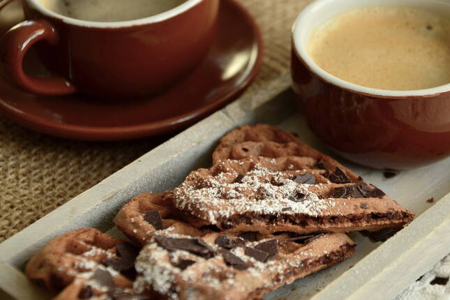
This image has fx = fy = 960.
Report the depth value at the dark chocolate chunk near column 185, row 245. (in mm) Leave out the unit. 324
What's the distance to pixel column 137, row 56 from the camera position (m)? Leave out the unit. 0.403
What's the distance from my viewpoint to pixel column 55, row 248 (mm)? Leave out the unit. 326
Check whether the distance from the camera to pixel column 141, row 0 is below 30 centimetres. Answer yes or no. No
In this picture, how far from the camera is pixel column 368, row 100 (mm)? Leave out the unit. 360
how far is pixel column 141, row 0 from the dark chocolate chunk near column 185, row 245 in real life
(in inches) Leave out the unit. 5.9
